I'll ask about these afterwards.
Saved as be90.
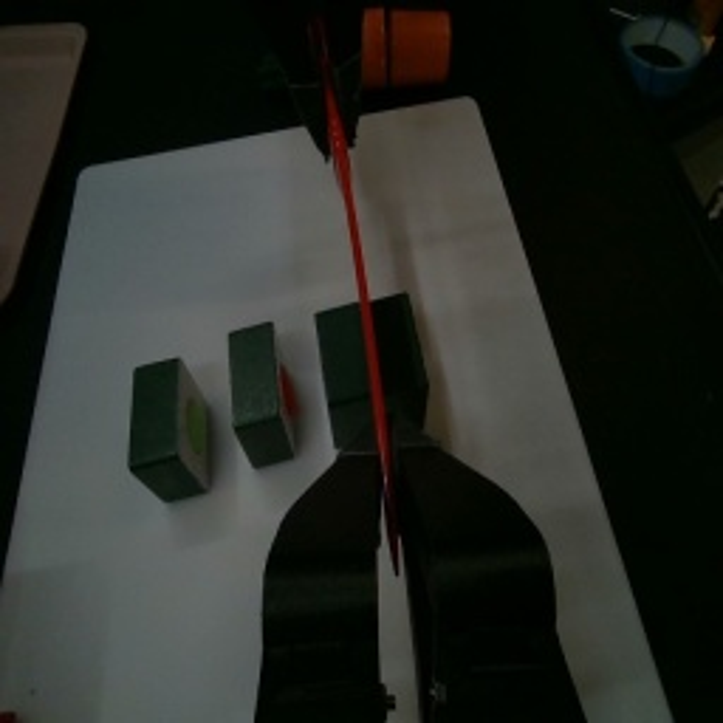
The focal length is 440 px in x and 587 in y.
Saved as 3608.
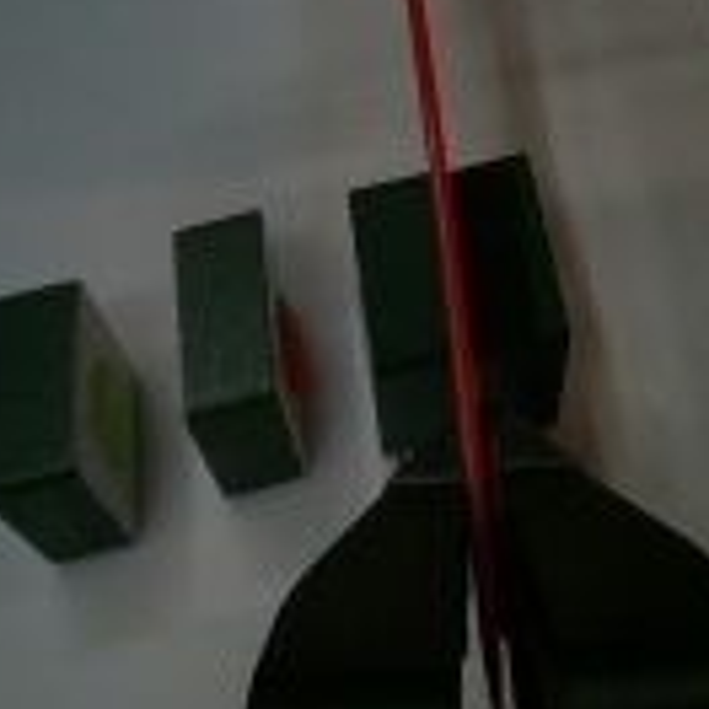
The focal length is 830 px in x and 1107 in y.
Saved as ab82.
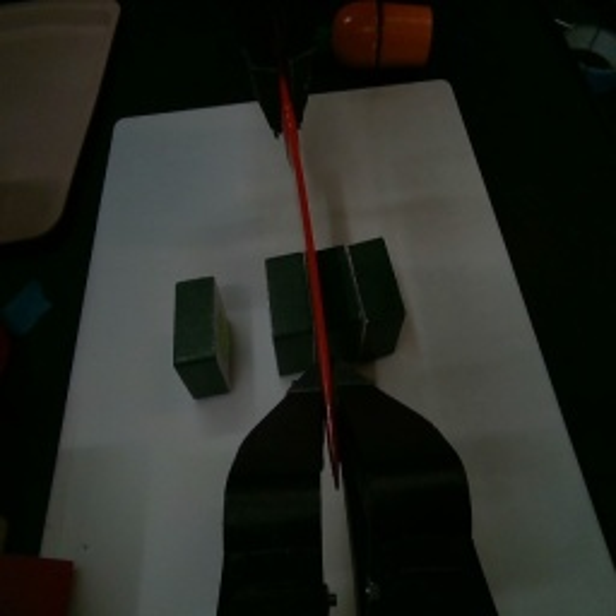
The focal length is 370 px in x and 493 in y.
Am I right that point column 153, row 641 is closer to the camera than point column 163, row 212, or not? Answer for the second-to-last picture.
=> yes
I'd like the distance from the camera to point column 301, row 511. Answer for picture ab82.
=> approximately 0.071 m
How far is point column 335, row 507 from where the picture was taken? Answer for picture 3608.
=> approximately 0.180 m
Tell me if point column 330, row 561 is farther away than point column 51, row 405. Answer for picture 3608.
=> no
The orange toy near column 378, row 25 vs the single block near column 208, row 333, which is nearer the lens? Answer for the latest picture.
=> the single block
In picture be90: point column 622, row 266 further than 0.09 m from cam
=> yes
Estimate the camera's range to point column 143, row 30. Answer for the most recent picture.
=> approximately 0.304 m
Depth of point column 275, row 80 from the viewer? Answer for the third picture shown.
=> approximately 0.174 m
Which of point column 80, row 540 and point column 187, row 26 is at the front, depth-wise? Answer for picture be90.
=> point column 80, row 540
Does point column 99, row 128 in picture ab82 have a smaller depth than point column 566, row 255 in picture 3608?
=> no
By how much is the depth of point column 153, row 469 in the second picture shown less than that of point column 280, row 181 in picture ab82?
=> 0.046 m
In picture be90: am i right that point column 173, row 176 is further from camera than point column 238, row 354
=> yes
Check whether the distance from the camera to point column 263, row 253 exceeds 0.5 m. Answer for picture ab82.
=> no
